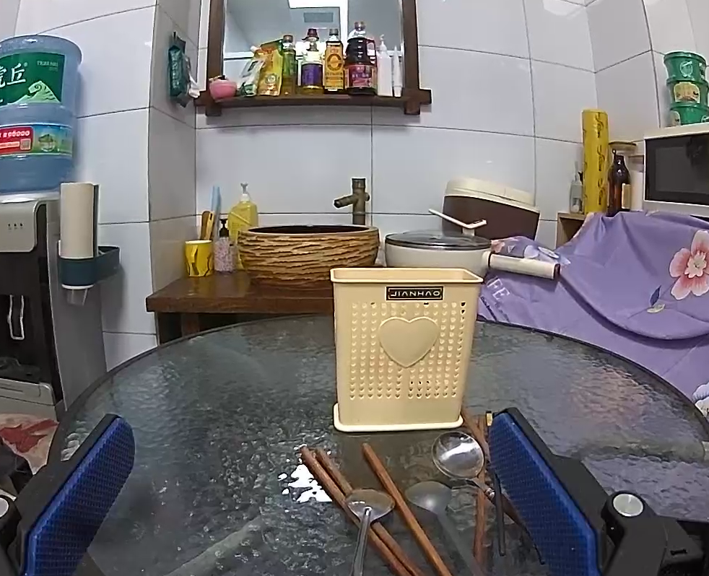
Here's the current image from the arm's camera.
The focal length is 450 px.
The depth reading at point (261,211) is 144 cm.
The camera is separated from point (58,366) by 84 cm.
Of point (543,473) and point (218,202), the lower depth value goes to point (543,473).
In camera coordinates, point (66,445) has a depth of 35 cm.
